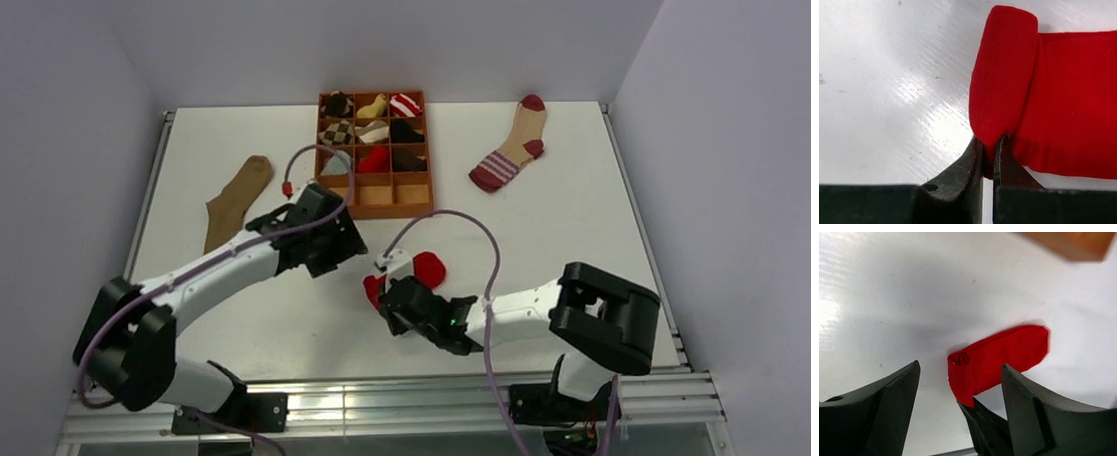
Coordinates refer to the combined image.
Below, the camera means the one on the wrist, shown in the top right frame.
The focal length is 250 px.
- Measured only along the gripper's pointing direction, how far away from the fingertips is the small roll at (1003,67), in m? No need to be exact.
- Around 0.02 m
